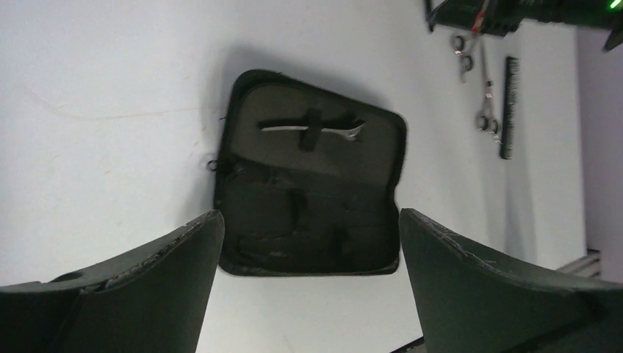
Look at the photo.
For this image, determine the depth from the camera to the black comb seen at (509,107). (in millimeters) about 517 mm
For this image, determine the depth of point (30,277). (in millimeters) about 229 mm
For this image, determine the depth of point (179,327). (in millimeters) about 101 mm
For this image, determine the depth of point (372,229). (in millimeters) about 360 mm
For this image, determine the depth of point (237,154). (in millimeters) about 294 mm
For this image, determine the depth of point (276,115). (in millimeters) about 303 mm
